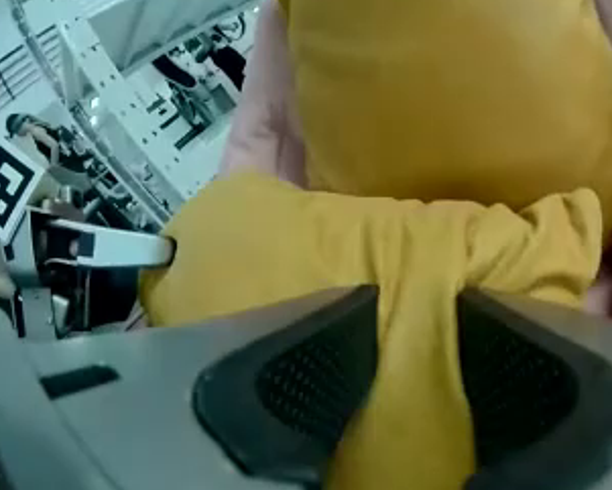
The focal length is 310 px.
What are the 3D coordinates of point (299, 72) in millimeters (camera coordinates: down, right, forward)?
(-190, -17, 317)

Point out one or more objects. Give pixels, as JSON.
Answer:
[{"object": "fabric", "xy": [289, 228]}]

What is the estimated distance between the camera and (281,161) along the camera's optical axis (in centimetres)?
43.8

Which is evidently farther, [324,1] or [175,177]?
[175,177]

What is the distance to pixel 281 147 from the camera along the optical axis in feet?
1.441

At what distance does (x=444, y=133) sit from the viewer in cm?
19.6

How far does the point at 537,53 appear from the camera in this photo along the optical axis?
123 mm

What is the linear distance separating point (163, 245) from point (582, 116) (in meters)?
0.321

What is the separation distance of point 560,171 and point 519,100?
0.059 metres

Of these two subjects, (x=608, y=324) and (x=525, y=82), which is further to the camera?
(x=525, y=82)

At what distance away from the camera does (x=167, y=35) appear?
0.958 metres

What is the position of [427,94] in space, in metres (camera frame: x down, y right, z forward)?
(-0.107, 0.084, 0.190)

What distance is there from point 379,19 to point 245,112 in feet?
1.008

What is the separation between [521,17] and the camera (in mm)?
116

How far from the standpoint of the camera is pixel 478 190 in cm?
19.9

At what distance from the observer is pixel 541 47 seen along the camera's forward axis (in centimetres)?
11.9

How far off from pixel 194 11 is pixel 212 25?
0.248 metres

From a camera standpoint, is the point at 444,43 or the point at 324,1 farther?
the point at 324,1
